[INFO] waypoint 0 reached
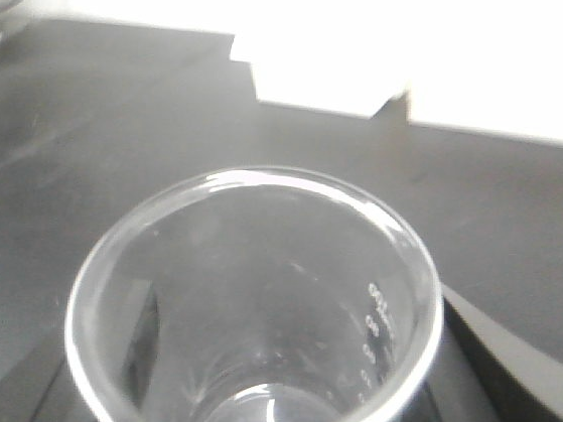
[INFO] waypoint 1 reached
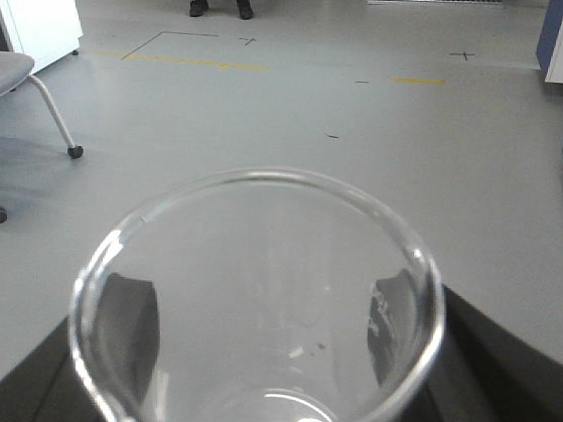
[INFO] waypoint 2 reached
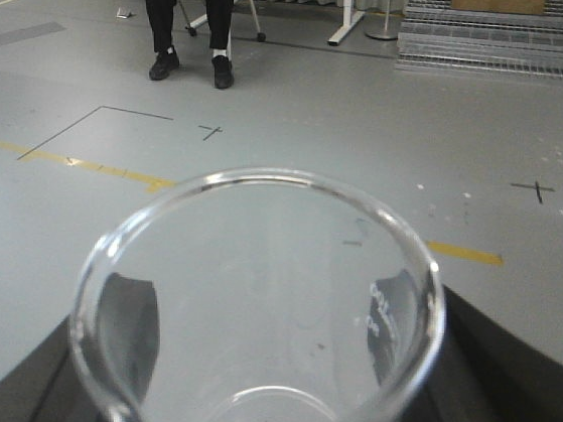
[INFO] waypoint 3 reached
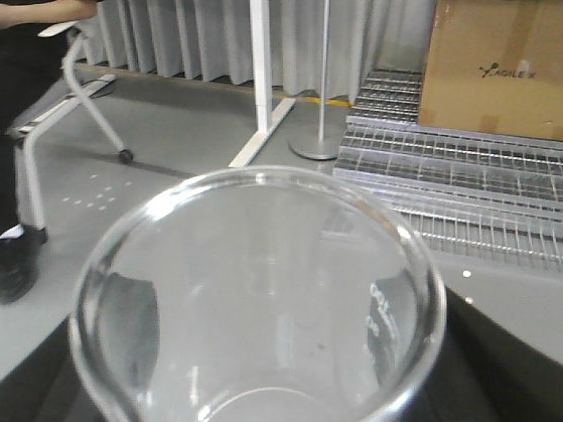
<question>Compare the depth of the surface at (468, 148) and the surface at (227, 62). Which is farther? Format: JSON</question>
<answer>{"estimate": "surface at (227, 62)"}</answer>
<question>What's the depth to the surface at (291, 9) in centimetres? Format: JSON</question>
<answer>{"estimate_cm": 224.9}</answer>
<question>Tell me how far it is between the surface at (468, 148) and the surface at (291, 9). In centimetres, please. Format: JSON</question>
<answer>{"estimate_cm": 105.1}</answer>
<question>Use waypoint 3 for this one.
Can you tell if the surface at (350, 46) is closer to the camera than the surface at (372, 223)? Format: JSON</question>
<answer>{"estimate": false}</answer>
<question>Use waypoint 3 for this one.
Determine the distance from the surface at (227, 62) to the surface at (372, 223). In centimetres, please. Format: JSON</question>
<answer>{"estimate_cm": 260.4}</answer>
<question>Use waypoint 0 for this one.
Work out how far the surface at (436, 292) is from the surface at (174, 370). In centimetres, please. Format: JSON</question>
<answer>{"estimate_cm": 6.1}</answer>
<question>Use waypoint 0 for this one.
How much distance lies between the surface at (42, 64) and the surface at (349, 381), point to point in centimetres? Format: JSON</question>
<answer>{"estimate_cm": 63.4}</answer>
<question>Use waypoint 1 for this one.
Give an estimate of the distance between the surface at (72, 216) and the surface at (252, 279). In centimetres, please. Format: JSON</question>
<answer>{"estimate_cm": 175.6}</answer>
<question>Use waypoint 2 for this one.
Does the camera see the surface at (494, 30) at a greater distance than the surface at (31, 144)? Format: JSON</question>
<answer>{"estimate": true}</answer>
